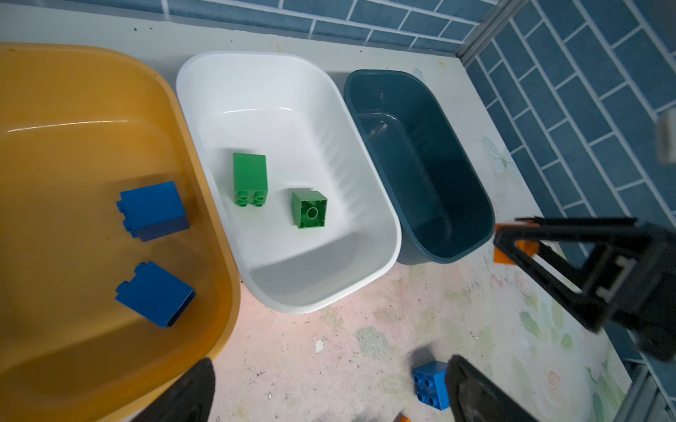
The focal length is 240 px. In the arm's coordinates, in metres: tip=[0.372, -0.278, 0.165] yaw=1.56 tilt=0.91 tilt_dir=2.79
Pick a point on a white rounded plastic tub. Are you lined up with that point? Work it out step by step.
White rounded plastic tub: pixel (263, 91)
Going straight down, the gripper lands at: (263, 346)
Offset right in the image ≈ -0.029 m
Offset up in the image ≈ 0.254 m
Image right, in the arm's axes = (cos(yaw), sin(yaw)) = (cos(1.56), sin(1.56)) = (0.011, 1.000)
Image up, in the arm's axes = (-sin(yaw), cos(yaw)) = (-1.000, 0.011)
Move = offset right * image right + offset up * image up = -0.029 * (0.011, 1.000) + 0.254 * (-1.000, 0.011) = (-0.254, -0.026) m
New position = tip + move = (0.372, -0.278) + (-0.254, -0.026) = (0.118, -0.304) m
Length of the move = sqrt((-0.254)^2 + (-0.026)^2) = 0.255 m
Lined up (within 0.02 m)? 0.255 >= 0.02, so no
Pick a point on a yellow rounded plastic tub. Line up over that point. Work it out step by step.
Yellow rounded plastic tub: pixel (73, 91)
Going straight down, the gripper lands at: (263, 346)
Offset right in the image ≈ -0.176 m
Offset up in the image ≈ 0.187 m
Image right, in the arm's axes = (cos(yaw), sin(yaw)) = (cos(1.56), sin(1.56)) = (0.011, 1.000)
Image up, in the arm's axes = (-sin(yaw), cos(yaw)) = (-1.000, 0.011)
Move = offset right * image right + offset up * image up = -0.176 * (0.011, 1.000) + 0.187 * (-1.000, 0.011) = (-0.189, -0.174) m
New position = tip + move = (0.372, -0.278) + (-0.189, -0.174) = (0.183, -0.452) m
Length of the move = sqrt((-0.189)^2 + (-0.174)^2) = 0.257 m
Lined up before the move (within 0.02 m)? 0.257 >= 0.02, so no
